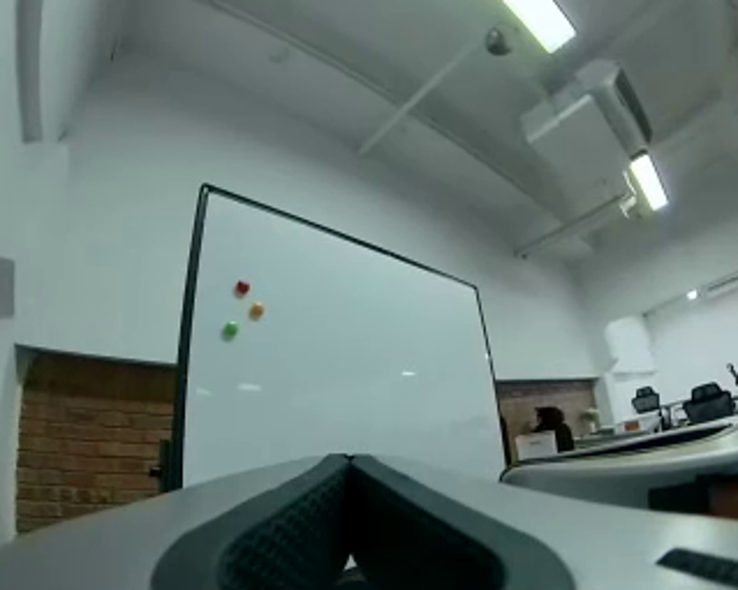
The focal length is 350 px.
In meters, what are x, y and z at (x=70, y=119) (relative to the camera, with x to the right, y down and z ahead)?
(-1.307, -0.781, 1.135)

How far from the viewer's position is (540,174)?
3.095m

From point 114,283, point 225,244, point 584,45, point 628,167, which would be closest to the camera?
point 225,244

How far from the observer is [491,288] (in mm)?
3022

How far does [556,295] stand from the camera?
13.650 ft

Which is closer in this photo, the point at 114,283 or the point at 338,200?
the point at 114,283

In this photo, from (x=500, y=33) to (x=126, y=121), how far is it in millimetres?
1921

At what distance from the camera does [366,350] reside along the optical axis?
36.62 inches

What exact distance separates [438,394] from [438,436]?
13.0cm

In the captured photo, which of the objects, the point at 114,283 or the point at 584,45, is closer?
the point at 114,283

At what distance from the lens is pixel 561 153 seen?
2.239 m

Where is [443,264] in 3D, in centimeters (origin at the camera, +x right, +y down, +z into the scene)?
(56.0, -22.7, 261.3)

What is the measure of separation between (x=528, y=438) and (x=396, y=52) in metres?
2.644

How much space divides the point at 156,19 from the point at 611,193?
404.6 centimetres

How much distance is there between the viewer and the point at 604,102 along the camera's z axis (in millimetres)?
1859

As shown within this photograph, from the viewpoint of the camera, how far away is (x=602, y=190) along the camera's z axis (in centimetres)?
333.0

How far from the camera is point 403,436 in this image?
3.011 feet

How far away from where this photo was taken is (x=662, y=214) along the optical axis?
152.88 inches

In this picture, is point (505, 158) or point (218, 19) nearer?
point (218, 19)

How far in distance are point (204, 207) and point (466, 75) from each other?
6.932ft

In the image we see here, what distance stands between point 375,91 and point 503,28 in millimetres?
835

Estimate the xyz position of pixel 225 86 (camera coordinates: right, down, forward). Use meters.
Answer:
(-0.845, -1.251, 1.798)

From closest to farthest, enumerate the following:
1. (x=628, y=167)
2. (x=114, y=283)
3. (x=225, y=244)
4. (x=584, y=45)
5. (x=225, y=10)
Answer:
(x=225, y=244), (x=114, y=283), (x=225, y=10), (x=584, y=45), (x=628, y=167)
